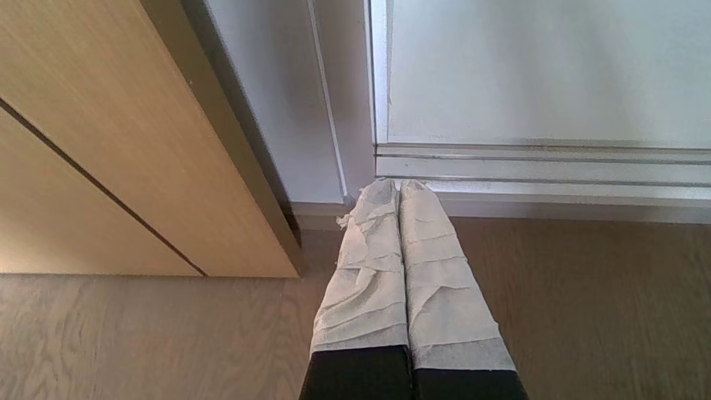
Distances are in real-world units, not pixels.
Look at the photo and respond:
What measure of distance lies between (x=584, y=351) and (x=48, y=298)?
0.831 m

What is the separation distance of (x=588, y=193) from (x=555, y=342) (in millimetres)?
236

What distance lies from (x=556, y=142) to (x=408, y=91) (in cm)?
25.5

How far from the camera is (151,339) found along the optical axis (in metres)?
0.667

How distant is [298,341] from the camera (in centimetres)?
66.6

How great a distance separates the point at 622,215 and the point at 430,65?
0.409 meters

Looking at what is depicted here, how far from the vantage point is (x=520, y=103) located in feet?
2.496

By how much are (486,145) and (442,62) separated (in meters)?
0.185

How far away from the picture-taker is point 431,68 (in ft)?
2.628

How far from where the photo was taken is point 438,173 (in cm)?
70.8

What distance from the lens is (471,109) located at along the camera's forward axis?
0.758 metres

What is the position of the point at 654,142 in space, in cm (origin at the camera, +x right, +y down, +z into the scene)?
(47.7, -9.2, 72.0)

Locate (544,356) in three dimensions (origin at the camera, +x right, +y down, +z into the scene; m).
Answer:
(0.274, 0.227, 0.643)

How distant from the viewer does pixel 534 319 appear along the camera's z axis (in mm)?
667

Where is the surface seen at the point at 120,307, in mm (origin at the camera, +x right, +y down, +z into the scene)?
(-370, 169, 693)

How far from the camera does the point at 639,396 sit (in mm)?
615

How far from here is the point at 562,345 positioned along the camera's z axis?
2.128 ft
